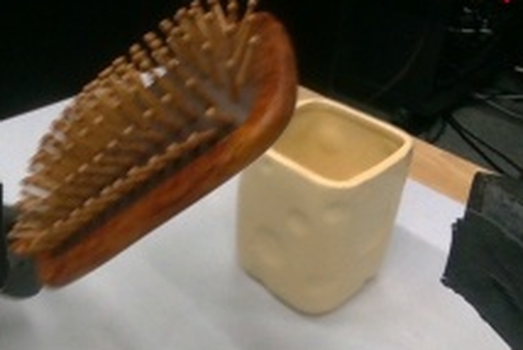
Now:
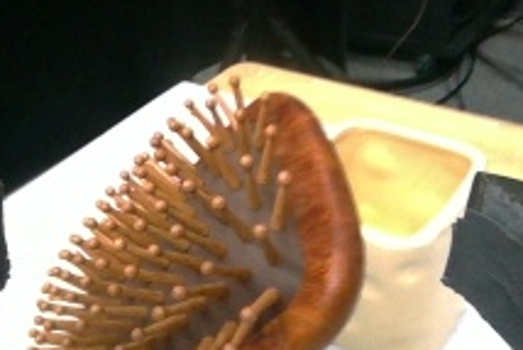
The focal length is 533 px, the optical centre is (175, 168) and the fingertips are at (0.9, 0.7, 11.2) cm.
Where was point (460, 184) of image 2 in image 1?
[389, 157]
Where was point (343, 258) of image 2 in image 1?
[280, 99]
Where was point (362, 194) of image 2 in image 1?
[311, 160]
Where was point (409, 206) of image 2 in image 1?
[345, 171]
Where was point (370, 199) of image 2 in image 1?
[316, 164]
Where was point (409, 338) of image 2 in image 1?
[325, 278]
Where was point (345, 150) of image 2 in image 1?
[304, 123]
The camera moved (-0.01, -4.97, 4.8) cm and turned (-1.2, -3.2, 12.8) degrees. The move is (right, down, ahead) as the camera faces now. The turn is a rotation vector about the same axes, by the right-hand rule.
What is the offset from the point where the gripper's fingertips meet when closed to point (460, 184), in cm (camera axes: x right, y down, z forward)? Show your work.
Same point in image 1: (389, 157)
Lens distortion: small
Corrected for the turn = (389, 157) rotated by (1.2, 3.2, -12.8) degrees = (415, 94)
Disparity in y = 94 - 184 = -90 px
Pixels from centre = 94 - 168 = -74 px
Depth = (focal length * move down - pixels from centre * move ahead) / disparity = (533 * (-4.97) - (-74) * 4.8) / (-90) = (-2649.01 - (-355.2)) / (-90) = -2293.81 / (-90) = 25.5 cm
Right of the camera = (x - centre x) * depth / focal length = (460 - 175) * 25.5 / 533 = 13.6 cm
Down from the camera = (y - centre y) * depth / focal length = (184 - 168) * 25.5 / 533 = 0.8 cm
Offset = (right, down, depth) - fingertips = (13.6, 0.8, 25.5) - (0.9, 0.7, 11.2) = (12.7, 0.1, 14.3) cm
If I closed now, would that point be between the fingertips? no
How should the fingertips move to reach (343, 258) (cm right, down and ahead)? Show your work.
Same point in image 1: (280, 99)
Lens distortion: small
Corrected for the turn = (280, 99) rotated by (1.2, 3.2, -12.8) degrees = (292, 62)
Disparity in y = 62 - 258 = -196 px
Pixels from centre = 62 - 168 = -106 px
Depth = (focal length * move down - pixels from centre * move ahead) / disparity = (533 * (-4.97) - (-106) * 4.8) / (-196) = (-2649.01 - (-508.8)) / (-196) = -2140.21 / (-196) = 10.9 cm
Right of the camera = (x - centre x) * depth / focal length = (343 - 175) * 10.9 / 533 = 3.4 cm
Down from the camera = (y - centre y) * depth / focal length = (258 - 168) * 10.9 / 533 = 1.8 cm
Offset = (right, down, depth) - fingertips = (3.4, 1.8, 10.9) - (0.9, 0.7, 11.2) = (2.5, 1.1, -0.3) cm
If I closed now, would that point be between the fingertips? maybe
